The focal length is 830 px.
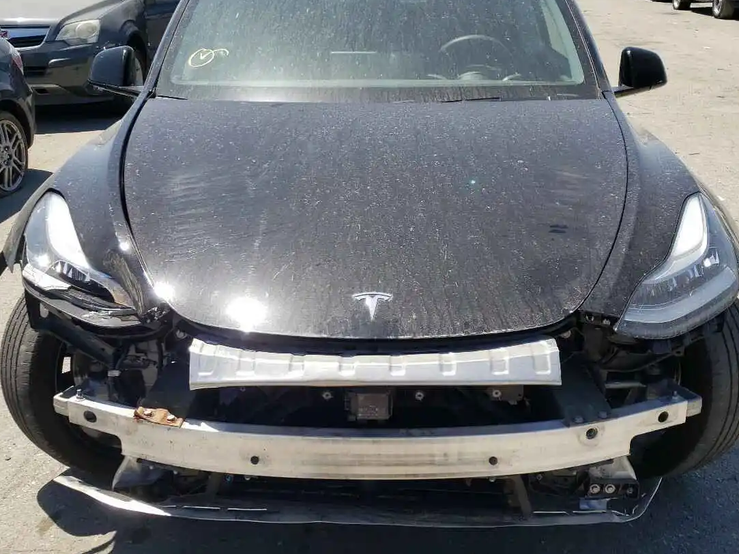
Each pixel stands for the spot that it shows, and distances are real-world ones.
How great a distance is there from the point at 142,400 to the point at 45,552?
86 centimetres

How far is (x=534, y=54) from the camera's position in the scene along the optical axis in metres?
3.27

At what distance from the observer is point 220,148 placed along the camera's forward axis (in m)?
2.68

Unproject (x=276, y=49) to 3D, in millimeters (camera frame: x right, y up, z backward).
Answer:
(-367, 900, -3242)

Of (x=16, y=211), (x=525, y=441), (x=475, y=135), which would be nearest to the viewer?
(x=525, y=441)

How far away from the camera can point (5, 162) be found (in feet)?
20.4

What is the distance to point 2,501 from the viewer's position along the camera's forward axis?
2.83 meters

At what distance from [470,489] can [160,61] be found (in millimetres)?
2104

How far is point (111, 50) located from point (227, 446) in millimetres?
2283

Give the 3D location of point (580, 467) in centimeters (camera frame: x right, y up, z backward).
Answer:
(52, -47, -205)

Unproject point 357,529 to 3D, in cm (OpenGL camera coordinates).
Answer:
(-4, -81, -269)

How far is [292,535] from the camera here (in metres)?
2.66

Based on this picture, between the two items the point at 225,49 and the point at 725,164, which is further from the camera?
the point at 725,164

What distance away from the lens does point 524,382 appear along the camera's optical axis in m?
1.91

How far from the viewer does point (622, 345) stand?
2072 mm

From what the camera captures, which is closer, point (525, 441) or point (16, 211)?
point (525, 441)

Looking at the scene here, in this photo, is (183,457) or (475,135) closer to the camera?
(183,457)

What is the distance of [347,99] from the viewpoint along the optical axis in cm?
306

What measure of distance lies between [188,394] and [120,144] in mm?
1062

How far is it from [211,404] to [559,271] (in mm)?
944

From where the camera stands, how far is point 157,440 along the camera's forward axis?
2.02 meters

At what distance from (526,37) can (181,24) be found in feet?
4.63

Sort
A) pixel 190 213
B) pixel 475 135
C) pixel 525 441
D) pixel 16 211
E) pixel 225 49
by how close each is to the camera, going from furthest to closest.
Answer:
pixel 16 211 > pixel 225 49 > pixel 475 135 > pixel 190 213 > pixel 525 441
